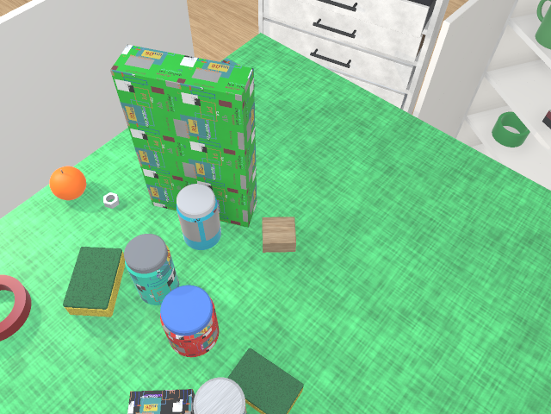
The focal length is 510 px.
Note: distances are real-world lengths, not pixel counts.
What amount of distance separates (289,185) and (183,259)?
0.25 meters

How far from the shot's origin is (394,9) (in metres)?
1.46

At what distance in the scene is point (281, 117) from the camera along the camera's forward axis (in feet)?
3.61

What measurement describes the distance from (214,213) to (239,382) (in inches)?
10.58

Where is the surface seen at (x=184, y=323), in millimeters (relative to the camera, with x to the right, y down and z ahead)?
(-129, 166, 722)

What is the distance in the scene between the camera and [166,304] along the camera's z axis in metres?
0.74

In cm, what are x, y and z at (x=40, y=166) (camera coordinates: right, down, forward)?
(-61.2, -10.6, 131.7)

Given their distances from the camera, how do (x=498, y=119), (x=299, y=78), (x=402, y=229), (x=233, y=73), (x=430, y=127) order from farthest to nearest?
1. (x=498, y=119)
2. (x=299, y=78)
3. (x=430, y=127)
4. (x=402, y=229)
5. (x=233, y=73)

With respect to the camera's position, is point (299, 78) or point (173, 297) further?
point (299, 78)

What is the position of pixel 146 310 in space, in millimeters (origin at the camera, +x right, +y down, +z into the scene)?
(-214, 171, 841)

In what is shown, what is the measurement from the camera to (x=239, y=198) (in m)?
0.87

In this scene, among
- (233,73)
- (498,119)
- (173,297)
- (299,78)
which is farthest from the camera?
(498,119)

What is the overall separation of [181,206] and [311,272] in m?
0.25

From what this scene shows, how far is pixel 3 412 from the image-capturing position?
0.74m

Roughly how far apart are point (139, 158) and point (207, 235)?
0.567 ft

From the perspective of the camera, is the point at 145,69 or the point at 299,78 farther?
the point at 299,78

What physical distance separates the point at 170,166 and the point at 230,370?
1.122ft

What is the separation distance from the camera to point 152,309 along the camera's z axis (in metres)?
0.84

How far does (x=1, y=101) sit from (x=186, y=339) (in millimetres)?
756

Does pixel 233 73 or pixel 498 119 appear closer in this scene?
pixel 233 73

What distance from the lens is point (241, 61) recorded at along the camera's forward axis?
1203 mm

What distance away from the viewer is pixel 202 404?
2.101ft

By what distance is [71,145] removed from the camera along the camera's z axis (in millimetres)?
1362
